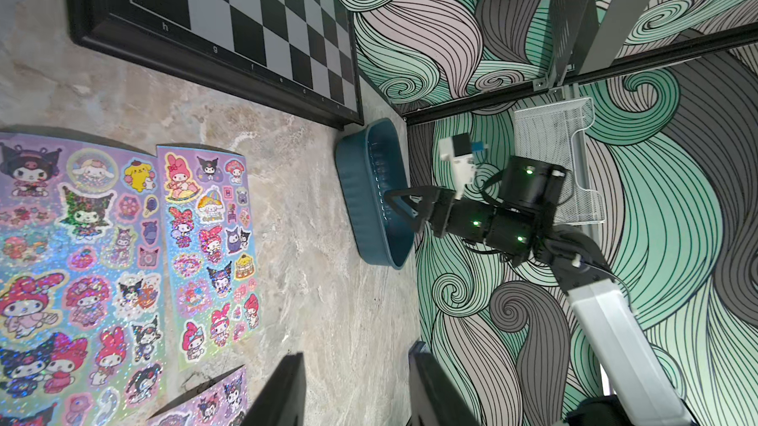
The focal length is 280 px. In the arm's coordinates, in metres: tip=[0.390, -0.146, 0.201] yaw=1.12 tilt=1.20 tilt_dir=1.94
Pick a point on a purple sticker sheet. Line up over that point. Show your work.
Purple sticker sheet: at (205, 189)
Spot straight below the gripper: (105, 329)
Offset right in the picture ≈ 0.053 m
Offset up in the picture ≈ 0.107 m
Picture right, in the arm's axes = (cos(yaw), sin(yaw)) = (cos(1.12), sin(1.12)) = (0.436, 0.900)
Picture up, in the arm's axes = (-sin(yaw), cos(yaw)) = (-0.900, 0.436)
Move = offset right * picture right + offset up * picture up = 0.053 * (0.436, 0.900) + 0.107 * (-0.900, 0.436) = (-0.073, 0.094) m
Goal = tip + move = (0.390, -0.146) + (-0.073, 0.094) = (0.317, -0.052) m
Length of the move = sqrt((-0.073)^2 + 0.094^2) = 0.119 m
Lined up before moving (within 0.02 m)? 0.119 >= 0.02, so no
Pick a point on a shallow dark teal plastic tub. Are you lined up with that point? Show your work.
Shallow dark teal plastic tub: at (368, 171)
Spot straight below the gripper: (105, 329)
Offset right in the picture ≈ 0.260 m
Offset up in the picture ≈ 0.184 m
Picture right, in the arm's axes = (cos(yaw), sin(yaw)) = (cos(1.12), sin(1.12)) = (0.436, 0.900)
Picture up, in the arm's axes = (-sin(yaw), cos(yaw)) = (-0.900, 0.436)
Move = offset right * picture right + offset up * picture up = 0.260 * (0.436, 0.900) + 0.184 * (-0.900, 0.436) = (-0.052, 0.314) m
Goal = tip + move = (0.390, -0.146) + (-0.052, 0.314) = (0.338, 0.168) m
Length of the move = sqrt((-0.052)^2 + 0.314^2) = 0.318 m
Lined up (within 0.02 m)? 0.318 >= 0.02, so no
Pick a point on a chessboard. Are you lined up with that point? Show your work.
Chessboard: at (230, 17)
Spot straight below the gripper: (105, 329)
Offset right in the picture ≈ 0.027 m
Offset up in the picture ≈ 0.245 m
Picture right, in the arm's axes = (cos(yaw), sin(yaw)) = (cos(1.12), sin(1.12)) = (0.436, 0.900)
Picture up, in the arm's axes = (-sin(yaw), cos(yaw)) = (-0.900, 0.436)
Move = offset right * picture right + offset up * picture up = 0.027 * (0.436, 0.900) + 0.245 * (-0.900, 0.436) = (-0.209, 0.131) m
Goal = tip + move = (0.390, -0.146) + (-0.209, 0.131) = (0.181, -0.015) m
Length of the move = sqrt((-0.209)^2 + 0.131^2) = 0.247 m
Lined up (within 0.02 m)? 0.247 >= 0.02, so no
